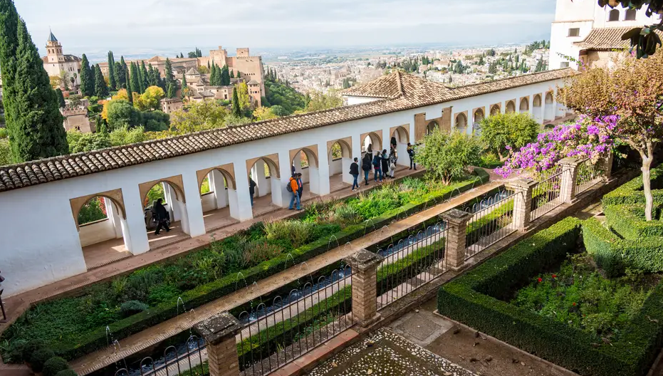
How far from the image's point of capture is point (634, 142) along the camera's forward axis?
11.6m

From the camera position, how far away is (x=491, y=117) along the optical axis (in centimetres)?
2040

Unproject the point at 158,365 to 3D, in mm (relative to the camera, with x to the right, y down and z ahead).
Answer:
(-3123, 3205, 8273)

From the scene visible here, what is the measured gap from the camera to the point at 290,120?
15652 millimetres

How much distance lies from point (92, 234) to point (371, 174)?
10562 millimetres

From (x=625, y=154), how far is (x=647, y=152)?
2959mm

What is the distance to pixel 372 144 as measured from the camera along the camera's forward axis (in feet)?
67.8

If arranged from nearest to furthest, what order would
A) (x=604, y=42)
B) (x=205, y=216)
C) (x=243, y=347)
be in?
(x=243, y=347) < (x=205, y=216) < (x=604, y=42)

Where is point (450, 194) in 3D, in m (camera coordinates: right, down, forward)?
(4.22, 0.21, 16.42)

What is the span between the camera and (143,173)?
12.3 metres

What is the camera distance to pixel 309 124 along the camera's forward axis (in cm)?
1569

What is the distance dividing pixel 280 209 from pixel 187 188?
3479mm

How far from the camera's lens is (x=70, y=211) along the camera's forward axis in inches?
442

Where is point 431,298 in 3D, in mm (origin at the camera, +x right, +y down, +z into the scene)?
(1883, 2078, 8697)

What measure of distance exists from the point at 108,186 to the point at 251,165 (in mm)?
4348

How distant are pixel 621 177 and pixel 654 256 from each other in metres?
6.77

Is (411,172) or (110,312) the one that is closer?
(110,312)

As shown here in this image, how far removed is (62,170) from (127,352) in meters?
5.00

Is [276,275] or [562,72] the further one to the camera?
[562,72]

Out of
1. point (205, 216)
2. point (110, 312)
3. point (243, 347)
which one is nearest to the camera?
point (243, 347)

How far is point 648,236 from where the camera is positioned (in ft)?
32.4

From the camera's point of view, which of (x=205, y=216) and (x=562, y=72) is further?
(x=562, y=72)

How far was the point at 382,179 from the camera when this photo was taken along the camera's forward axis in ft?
60.1
